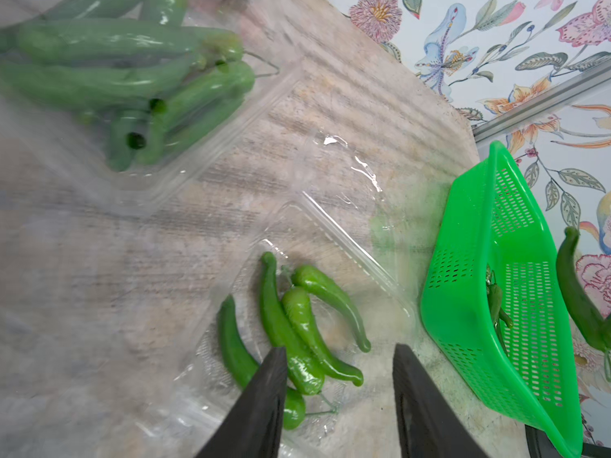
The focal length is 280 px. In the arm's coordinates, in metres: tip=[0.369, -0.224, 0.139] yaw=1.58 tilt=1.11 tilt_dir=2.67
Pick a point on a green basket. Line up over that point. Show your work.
Green basket: at (532, 399)
Going straight down, the gripper lands at: (210, 355)
Gap right in the image ≈ 0.273 m
Gap up in the image ≈ -0.040 m
Image right, in the arm's axes = (cos(yaw), sin(yaw)) = (cos(1.58), sin(1.58)) = (-0.009, 1.000)
Image up, in the arm's axes = (-sin(yaw), cos(yaw)) = (-1.000, -0.009)
Move = gap right × image right + gap up × image up = 0.273 × (-0.009, 1.000) + (-0.040) × (-1.000, -0.009) = (0.038, 0.273) m
Target = tip + move = (0.369, -0.224) + (0.038, 0.273) = (0.407, 0.049) m
Length of the move = √(0.038² + 0.273²) = 0.276 m
Lined up before moving (within 0.02 m)? 0.276 ≥ 0.02, so no
